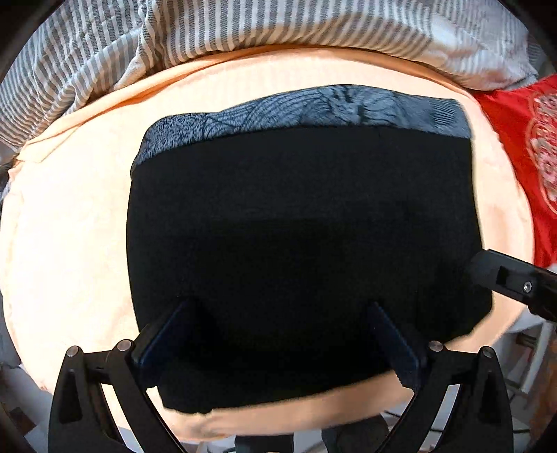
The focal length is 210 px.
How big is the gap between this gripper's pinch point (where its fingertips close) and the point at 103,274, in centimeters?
18.0

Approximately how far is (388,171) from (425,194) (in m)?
0.031

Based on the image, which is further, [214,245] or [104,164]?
[104,164]

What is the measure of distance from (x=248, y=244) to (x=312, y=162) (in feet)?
0.194

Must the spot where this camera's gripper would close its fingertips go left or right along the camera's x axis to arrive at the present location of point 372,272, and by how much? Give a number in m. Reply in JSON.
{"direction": "right", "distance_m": 0.051}

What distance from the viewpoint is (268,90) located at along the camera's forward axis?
0.614 ft

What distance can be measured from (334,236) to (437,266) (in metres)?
0.074

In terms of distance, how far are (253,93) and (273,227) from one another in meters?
0.162

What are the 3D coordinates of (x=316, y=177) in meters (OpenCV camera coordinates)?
(0.021, -0.033, 0.118)

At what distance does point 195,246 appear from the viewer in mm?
112

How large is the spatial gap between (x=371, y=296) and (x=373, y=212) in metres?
0.048

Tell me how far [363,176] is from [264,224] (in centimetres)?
6.5

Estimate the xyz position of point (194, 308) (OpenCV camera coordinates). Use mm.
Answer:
(-45, 38, 103)

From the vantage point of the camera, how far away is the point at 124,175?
0.170 m

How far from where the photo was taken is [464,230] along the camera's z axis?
11.3cm

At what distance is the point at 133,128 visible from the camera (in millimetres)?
176

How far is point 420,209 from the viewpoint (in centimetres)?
11.5

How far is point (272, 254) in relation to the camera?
0.111m

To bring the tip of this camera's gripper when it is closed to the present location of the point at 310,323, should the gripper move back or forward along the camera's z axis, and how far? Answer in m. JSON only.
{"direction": "back", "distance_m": 0.025}

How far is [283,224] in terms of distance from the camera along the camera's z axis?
113 millimetres

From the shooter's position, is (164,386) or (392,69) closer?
(164,386)

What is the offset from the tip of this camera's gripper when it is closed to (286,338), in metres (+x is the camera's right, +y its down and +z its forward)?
(0.004, 0.019, -0.026)

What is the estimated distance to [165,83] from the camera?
0.602 ft

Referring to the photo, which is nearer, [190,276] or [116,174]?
[190,276]

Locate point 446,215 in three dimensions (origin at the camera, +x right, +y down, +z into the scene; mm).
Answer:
(114, -14, 114)
